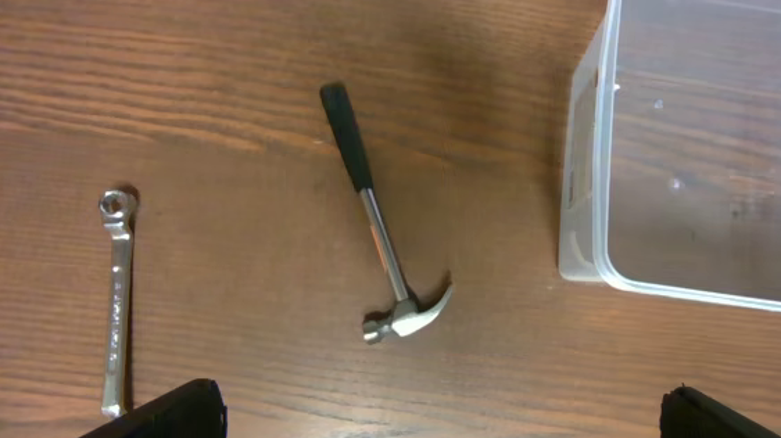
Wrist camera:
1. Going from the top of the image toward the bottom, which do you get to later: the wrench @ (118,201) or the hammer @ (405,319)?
the hammer
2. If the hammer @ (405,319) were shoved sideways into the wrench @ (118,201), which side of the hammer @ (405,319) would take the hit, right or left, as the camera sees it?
left
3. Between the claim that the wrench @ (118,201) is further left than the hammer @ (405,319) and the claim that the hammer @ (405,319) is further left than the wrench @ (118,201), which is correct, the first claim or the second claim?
the first claim
